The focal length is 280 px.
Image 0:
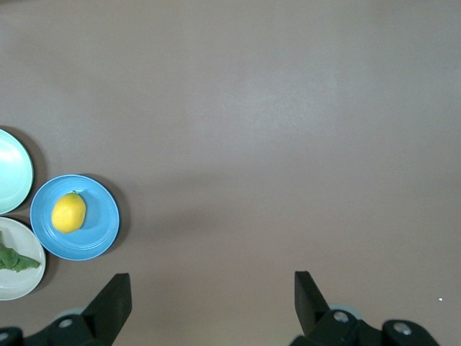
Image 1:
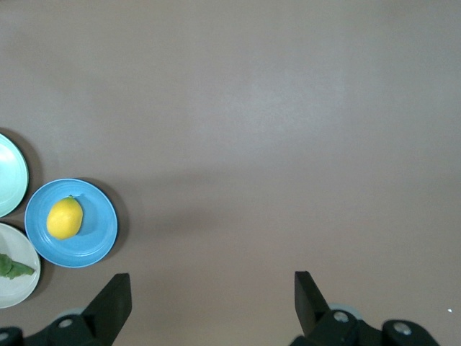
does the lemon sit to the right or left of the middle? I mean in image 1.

left

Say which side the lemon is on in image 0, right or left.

left

